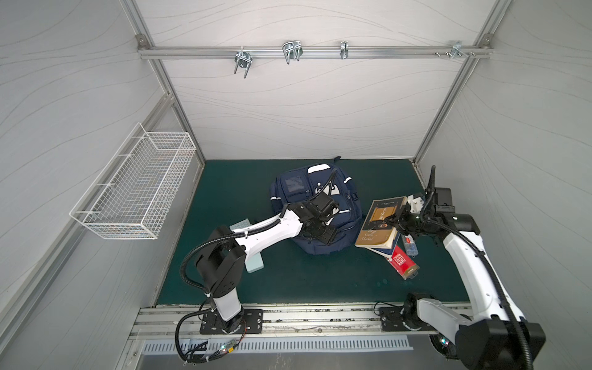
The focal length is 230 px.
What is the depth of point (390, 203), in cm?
83.6
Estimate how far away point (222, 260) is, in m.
0.490
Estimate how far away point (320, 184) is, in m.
1.060
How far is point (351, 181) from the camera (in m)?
1.091
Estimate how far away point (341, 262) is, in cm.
88.6
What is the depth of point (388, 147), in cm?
121.5
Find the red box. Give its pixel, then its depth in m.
(406, 266), 0.861 m
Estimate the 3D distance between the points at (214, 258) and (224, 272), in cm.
5.8
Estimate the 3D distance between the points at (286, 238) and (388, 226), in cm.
37.7
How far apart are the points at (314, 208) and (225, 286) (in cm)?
31.4
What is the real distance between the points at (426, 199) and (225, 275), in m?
0.555
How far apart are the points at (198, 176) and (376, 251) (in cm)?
96.8
